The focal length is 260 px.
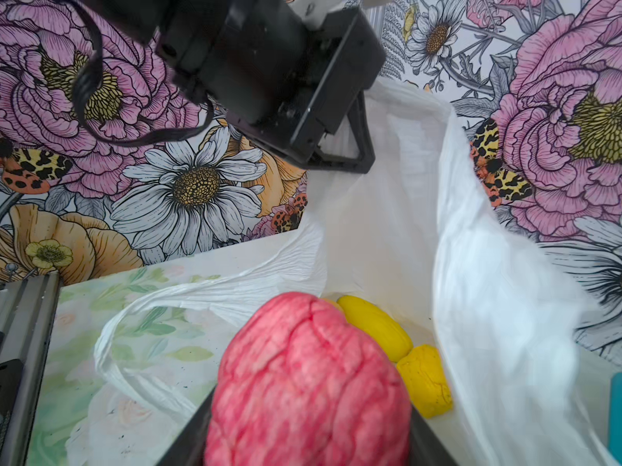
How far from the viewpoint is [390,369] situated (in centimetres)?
7.3

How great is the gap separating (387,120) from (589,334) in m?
0.54

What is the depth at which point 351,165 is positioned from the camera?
0.20 m

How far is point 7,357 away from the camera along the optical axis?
0.34 meters

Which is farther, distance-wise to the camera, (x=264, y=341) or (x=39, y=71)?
(x=39, y=71)

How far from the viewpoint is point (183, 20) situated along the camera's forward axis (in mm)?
114

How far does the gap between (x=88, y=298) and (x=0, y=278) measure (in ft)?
0.55

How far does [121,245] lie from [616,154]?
2.824 feet

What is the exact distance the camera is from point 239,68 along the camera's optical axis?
0.13 m

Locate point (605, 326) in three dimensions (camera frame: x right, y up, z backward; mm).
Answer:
(475, -141, -422)

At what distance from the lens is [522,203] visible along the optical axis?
491 mm

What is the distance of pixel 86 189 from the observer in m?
0.48

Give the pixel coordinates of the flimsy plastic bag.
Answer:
(486,282)

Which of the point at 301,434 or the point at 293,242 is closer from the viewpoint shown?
the point at 301,434

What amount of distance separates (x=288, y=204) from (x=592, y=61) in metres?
0.61

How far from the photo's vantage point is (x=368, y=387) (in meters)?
0.07

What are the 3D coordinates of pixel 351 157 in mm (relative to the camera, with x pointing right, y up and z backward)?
(29, 51, -195)
